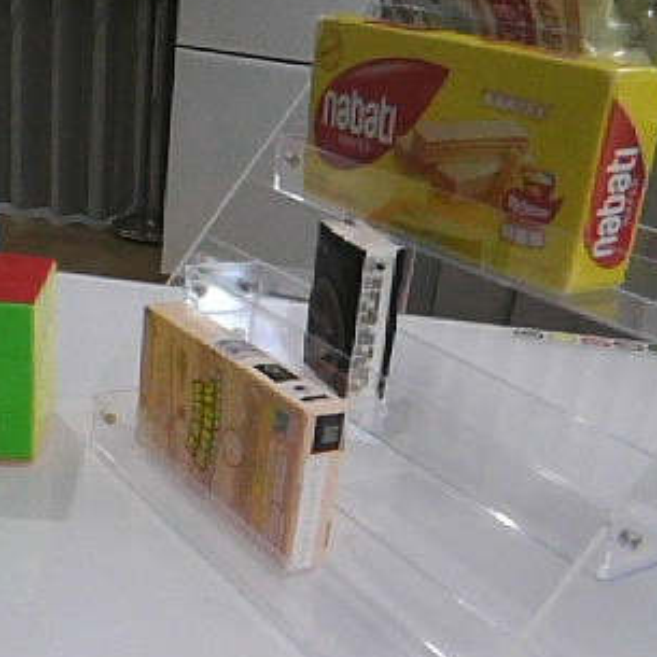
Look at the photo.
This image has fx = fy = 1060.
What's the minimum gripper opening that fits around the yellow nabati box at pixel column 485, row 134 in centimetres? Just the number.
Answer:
9.2
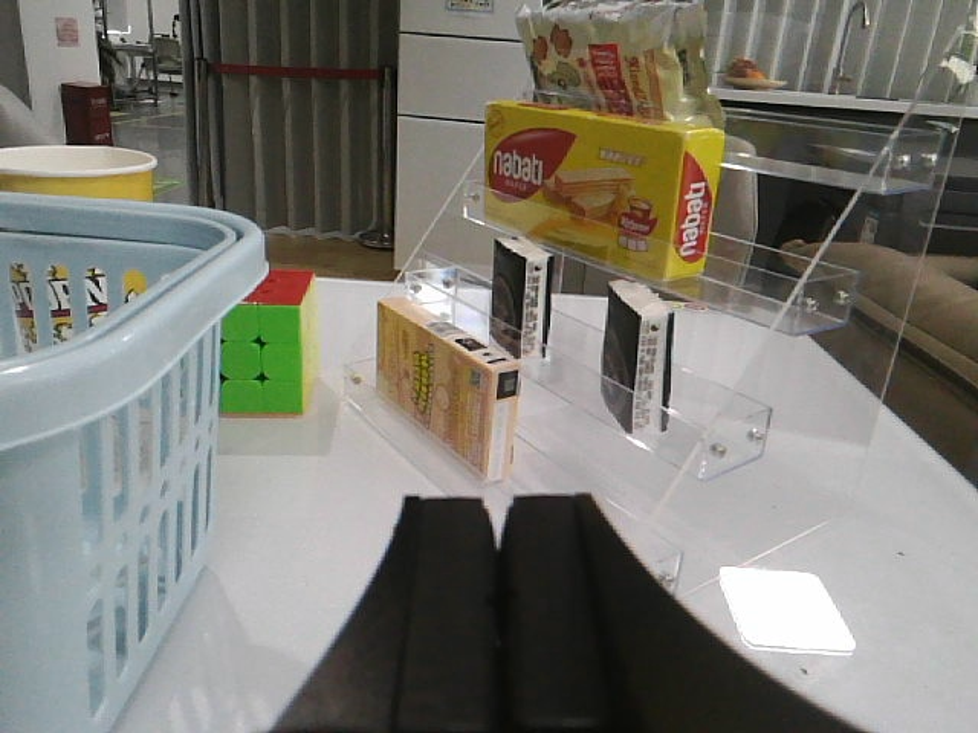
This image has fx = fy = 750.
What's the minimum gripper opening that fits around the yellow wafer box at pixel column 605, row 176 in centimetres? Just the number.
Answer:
9.2
